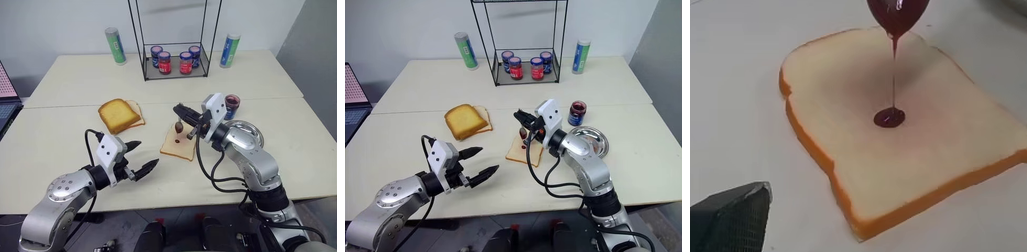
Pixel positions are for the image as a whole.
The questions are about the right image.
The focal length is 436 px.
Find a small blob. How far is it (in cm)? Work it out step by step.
Location: (888, 119)
Opposite edges: (874, 122), (904, 113)
Apparent size = sqrt((904 - 874)^2 + (122 - 113)^2) = 31 px
Physical size ≈ 1.7 cm
Depth = focal length * physical size / apparent size = 436 * 1.7 / 31 = 23.9 cm
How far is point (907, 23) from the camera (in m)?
0.175
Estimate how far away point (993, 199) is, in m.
0.208
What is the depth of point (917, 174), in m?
0.204
